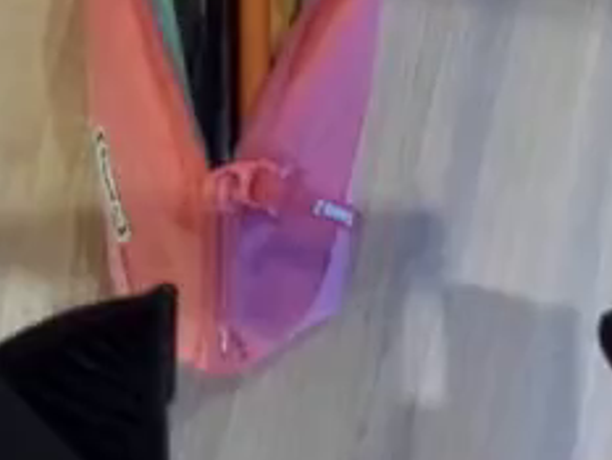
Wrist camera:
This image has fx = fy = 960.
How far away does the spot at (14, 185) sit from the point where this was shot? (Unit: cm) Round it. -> Around 34 centimeters.
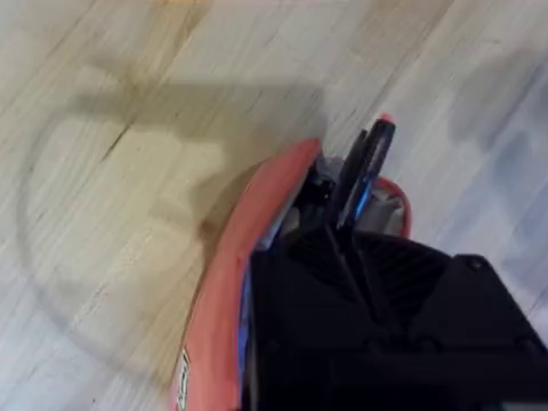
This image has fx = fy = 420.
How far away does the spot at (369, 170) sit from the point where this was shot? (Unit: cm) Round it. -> Around 21 centimeters.
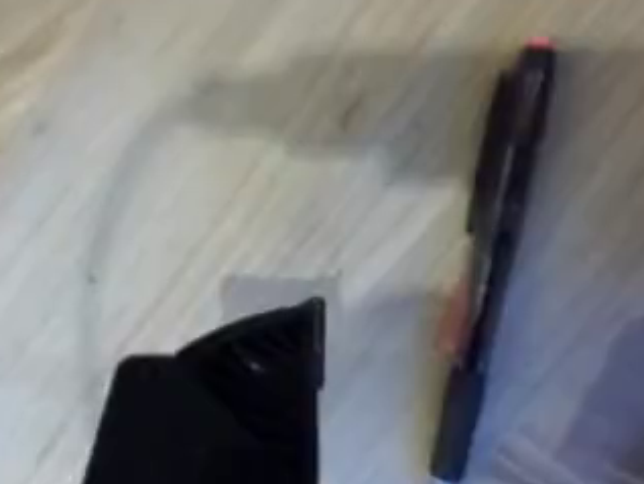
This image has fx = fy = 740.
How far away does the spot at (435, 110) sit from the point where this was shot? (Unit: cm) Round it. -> Around 22 centimeters.
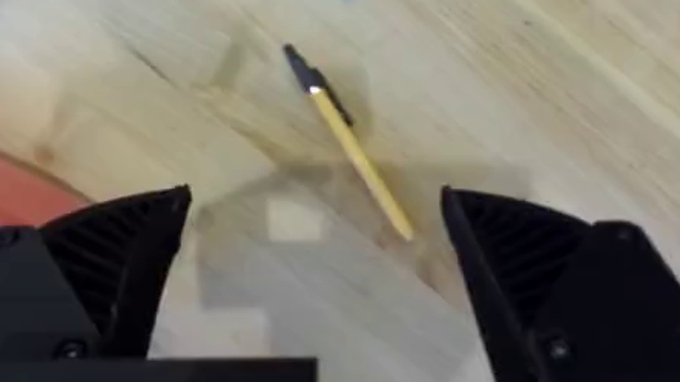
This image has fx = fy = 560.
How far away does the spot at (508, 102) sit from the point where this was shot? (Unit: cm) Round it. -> Around 37 centimeters.
